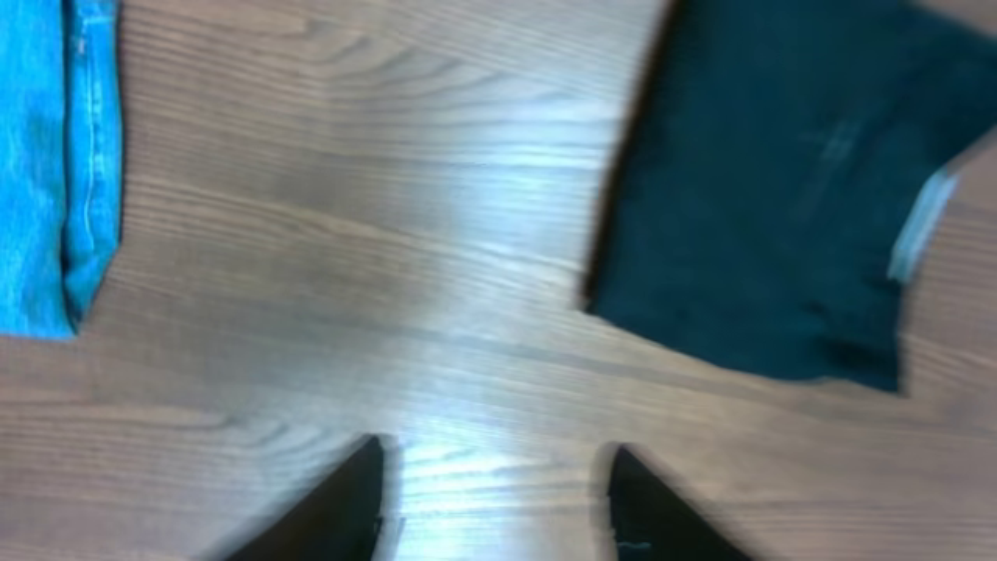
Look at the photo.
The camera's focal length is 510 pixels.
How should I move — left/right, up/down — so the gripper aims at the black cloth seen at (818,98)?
Right 0.241 m / up 0.029 m

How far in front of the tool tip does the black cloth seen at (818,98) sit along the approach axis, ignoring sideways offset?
0.333 m

